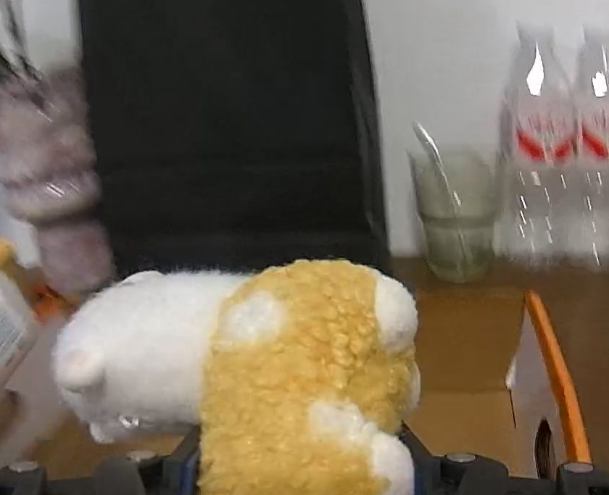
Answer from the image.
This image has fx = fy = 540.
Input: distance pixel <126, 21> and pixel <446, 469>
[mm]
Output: 445 mm
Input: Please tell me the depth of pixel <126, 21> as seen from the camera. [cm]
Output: 42.3 cm
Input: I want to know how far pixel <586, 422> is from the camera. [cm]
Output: 28.4 cm
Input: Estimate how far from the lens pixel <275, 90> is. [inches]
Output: 16.1 in
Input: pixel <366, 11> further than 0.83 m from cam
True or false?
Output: false
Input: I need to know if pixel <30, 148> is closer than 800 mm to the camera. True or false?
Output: true
